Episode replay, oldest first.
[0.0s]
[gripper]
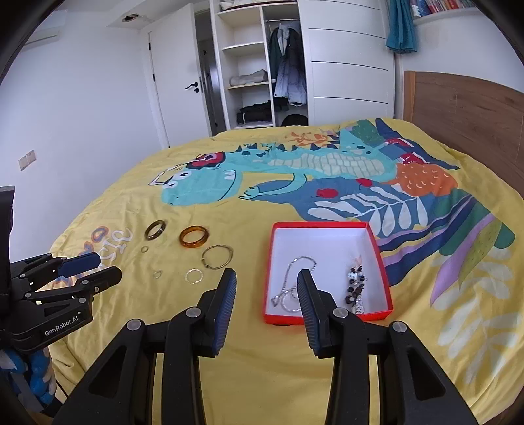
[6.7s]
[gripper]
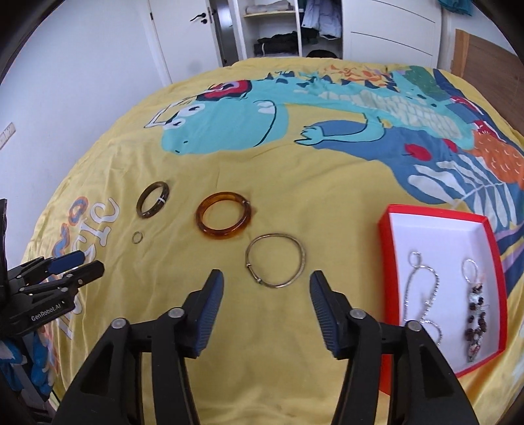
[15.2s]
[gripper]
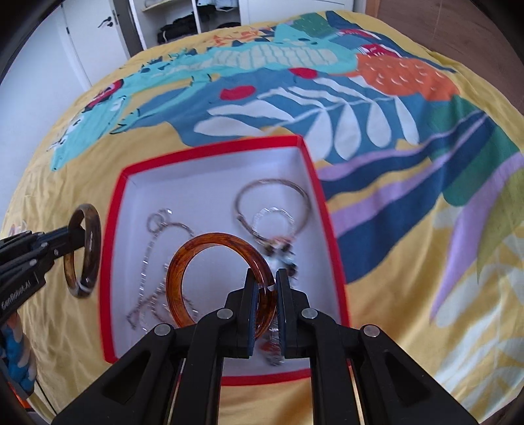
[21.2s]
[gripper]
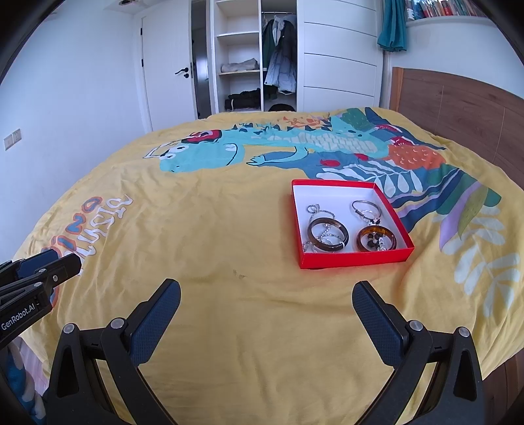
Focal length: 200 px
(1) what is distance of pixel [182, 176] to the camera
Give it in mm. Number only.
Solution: 539
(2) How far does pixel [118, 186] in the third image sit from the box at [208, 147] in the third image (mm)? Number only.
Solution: 112
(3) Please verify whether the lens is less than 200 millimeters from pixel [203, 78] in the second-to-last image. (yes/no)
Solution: No.
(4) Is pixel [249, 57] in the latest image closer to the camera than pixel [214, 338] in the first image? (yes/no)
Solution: No.
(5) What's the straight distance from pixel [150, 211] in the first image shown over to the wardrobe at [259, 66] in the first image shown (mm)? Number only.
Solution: 1805
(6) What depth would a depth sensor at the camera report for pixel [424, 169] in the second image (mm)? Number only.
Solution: 258
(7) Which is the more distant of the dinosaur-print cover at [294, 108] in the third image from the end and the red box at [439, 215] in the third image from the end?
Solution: dinosaur-print cover
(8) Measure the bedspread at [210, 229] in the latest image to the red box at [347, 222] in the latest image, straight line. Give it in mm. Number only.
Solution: 270
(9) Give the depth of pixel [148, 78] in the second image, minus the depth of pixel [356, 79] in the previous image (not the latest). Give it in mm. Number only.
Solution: 1130
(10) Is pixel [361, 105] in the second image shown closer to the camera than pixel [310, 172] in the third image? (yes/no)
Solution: No.
